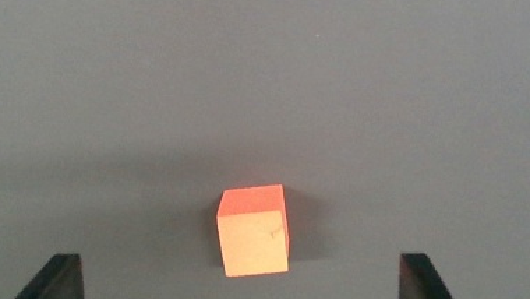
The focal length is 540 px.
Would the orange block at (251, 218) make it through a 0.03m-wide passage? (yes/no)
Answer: No.
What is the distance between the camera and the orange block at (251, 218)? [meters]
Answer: 0.494
